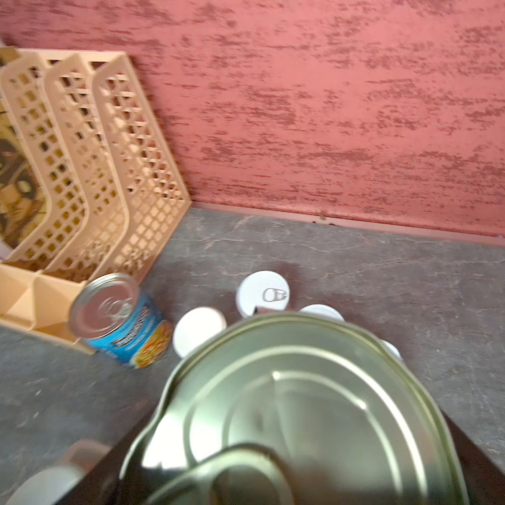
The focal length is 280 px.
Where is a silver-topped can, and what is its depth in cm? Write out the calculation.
Location: (299, 407)
Opposite edges: (157, 408), (438, 408)
Size in the image = 438 - 157 = 281 px
True size ≈ 7.5 cm
Distance from the camera = focal length · true size / size in the image = 280 · 7.5 / 281 = 7.5 cm
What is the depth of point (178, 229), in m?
0.58
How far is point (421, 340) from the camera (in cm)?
40.9
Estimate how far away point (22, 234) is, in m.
0.47
